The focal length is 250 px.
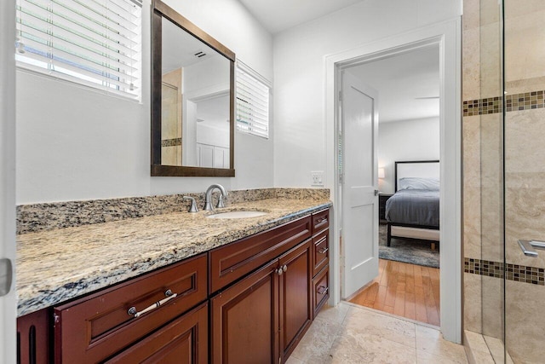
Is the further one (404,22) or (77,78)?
(404,22)

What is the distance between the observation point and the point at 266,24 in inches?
88.3

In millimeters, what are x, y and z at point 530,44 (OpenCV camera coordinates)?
(1326, -703, 1275)

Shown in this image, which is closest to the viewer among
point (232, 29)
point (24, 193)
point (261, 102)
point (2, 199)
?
point (2, 199)

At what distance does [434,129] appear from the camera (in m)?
5.63

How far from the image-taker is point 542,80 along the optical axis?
125cm

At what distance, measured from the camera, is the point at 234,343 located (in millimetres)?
940

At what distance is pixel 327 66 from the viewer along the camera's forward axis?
82.6 inches

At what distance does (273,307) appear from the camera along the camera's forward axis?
119 cm

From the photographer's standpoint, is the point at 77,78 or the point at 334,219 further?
the point at 334,219

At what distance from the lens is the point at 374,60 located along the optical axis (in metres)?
2.01

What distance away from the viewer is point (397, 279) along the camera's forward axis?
2.59 meters

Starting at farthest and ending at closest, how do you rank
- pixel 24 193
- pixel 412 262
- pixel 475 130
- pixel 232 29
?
1. pixel 412 262
2. pixel 232 29
3. pixel 475 130
4. pixel 24 193

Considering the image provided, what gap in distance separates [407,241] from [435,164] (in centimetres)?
250

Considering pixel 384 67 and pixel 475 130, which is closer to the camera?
pixel 475 130

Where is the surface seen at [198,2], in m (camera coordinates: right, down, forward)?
(-0.48, -1.16, 1.61)

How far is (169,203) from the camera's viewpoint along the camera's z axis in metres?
1.38

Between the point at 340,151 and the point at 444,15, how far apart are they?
1123 mm

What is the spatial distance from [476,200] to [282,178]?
56.5 inches

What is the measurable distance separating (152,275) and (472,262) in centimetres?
184

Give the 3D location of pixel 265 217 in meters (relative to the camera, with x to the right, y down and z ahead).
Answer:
(-0.03, 0.17, 1.20)

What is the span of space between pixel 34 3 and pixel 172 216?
0.98m

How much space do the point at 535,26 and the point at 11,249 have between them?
2083mm
